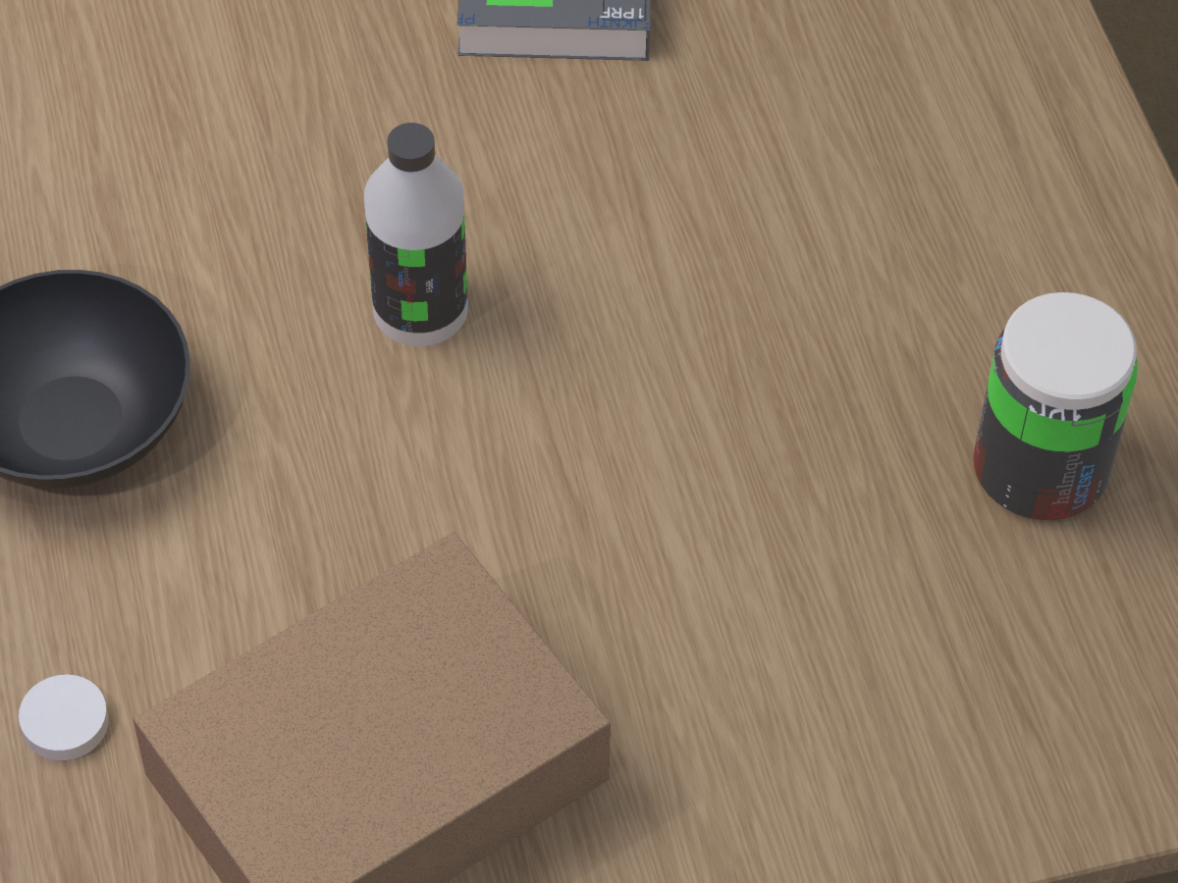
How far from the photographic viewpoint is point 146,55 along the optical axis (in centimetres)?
218.7

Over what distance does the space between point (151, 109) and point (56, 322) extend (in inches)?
8.39

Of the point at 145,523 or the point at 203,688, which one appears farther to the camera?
the point at 145,523

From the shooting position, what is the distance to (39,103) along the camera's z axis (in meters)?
2.160

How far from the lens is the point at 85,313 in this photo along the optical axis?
6.625 ft

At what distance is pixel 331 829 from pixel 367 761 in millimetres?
48

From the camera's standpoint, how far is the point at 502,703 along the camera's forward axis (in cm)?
180.3

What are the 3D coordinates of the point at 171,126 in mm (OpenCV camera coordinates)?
(-296, -224, 2149)

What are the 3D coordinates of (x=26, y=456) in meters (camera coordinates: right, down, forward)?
(-0.367, 0.010, 1.980)

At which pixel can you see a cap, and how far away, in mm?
[63,717], 1861 mm

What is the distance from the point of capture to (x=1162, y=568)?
6.388 ft

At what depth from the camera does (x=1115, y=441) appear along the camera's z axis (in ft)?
6.290

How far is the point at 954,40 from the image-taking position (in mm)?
2203

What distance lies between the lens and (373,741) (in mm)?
1788

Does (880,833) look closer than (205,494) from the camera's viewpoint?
Yes

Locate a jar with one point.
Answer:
[1055, 406]

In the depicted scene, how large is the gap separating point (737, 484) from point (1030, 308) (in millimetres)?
228

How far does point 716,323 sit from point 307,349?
0.907 feet
